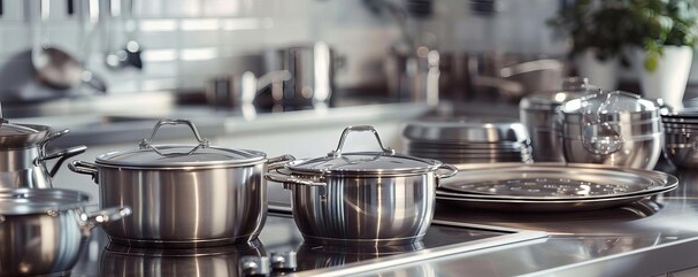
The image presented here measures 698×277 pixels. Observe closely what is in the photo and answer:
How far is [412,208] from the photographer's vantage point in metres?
1.45

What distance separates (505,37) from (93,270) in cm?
355

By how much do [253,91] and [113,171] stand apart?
2.64 m

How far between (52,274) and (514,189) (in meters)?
0.86

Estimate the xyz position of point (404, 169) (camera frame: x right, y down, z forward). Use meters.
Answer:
(0.07, 0.04, 1.43)

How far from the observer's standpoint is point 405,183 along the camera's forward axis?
1.44 metres

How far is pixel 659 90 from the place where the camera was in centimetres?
385

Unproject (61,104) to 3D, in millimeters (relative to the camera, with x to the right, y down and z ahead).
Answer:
(-897, -108, 3787)

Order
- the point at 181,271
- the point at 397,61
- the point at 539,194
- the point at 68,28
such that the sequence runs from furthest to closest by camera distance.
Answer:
the point at 397,61 > the point at 68,28 > the point at 539,194 > the point at 181,271

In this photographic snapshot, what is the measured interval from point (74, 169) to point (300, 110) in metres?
2.38

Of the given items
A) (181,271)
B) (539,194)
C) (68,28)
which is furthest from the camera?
(68,28)

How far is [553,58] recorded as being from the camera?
4.42 m

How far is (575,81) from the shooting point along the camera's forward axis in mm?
2312

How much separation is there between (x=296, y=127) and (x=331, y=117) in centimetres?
14

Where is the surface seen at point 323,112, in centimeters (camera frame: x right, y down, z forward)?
(-8, -8, 386)

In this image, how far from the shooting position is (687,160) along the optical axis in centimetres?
227

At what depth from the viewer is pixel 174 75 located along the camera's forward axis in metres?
4.17

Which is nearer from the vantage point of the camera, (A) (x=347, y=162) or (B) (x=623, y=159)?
(A) (x=347, y=162)

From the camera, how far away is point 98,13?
152 inches

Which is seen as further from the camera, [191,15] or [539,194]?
[191,15]

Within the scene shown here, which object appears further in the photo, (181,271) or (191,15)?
(191,15)

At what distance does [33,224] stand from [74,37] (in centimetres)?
276

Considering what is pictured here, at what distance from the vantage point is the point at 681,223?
1702mm
